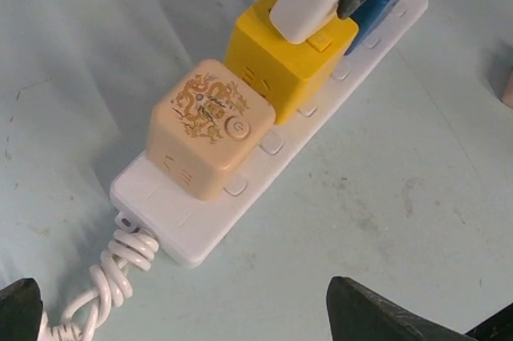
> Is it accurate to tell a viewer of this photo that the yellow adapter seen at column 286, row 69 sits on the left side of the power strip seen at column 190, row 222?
no
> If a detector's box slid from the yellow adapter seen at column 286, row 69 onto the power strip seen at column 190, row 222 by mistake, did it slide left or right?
left
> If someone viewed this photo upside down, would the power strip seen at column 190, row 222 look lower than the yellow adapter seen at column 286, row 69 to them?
no
